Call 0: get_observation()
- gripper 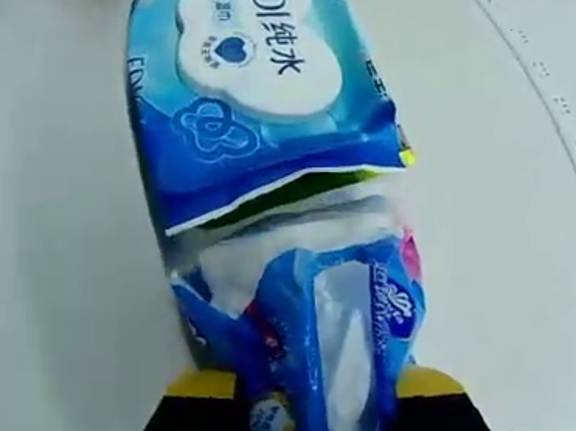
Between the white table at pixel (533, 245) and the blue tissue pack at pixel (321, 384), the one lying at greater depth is the white table.
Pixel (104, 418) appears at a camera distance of 11.9 cm.
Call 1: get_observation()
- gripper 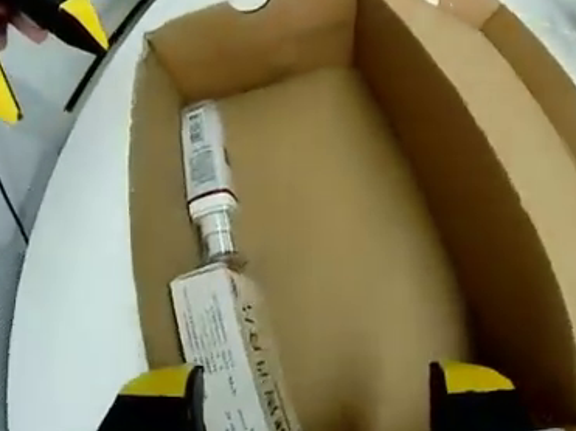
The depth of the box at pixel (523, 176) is 11.5 cm.
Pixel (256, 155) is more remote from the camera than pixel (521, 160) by 10.9 cm.
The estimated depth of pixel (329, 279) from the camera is 19.1 cm.
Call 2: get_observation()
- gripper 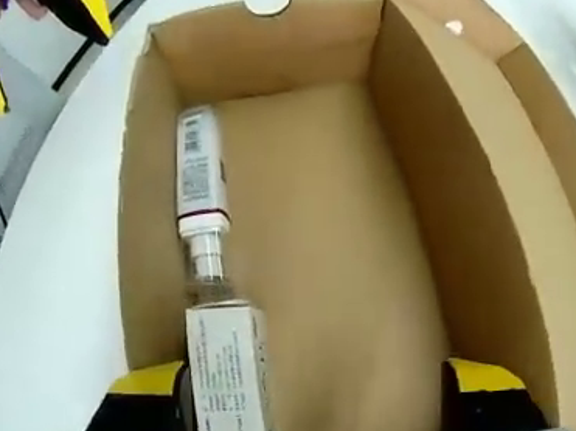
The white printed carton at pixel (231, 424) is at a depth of 10.8 cm.
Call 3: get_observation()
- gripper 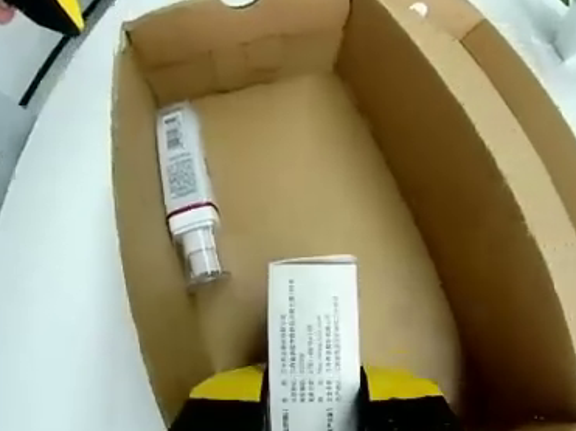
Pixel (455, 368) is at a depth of 16.6 cm.
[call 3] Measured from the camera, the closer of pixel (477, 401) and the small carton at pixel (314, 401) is the small carton at pixel (314, 401).
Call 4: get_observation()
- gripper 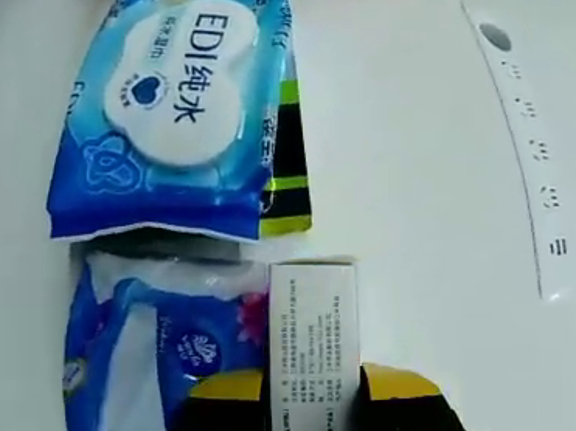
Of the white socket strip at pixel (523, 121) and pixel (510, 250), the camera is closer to pixel (510, 250).
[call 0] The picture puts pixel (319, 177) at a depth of 11.7 cm.
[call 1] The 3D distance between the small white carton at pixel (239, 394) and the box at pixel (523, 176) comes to 15.2 cm.
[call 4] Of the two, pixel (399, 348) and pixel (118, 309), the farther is pixel (399, 348).
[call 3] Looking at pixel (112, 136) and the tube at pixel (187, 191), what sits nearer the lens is pixel (112, 136).
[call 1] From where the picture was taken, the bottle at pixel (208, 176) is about 19.7 cm away.
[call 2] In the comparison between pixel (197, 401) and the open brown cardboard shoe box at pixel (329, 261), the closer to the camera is pixel (197, 401).
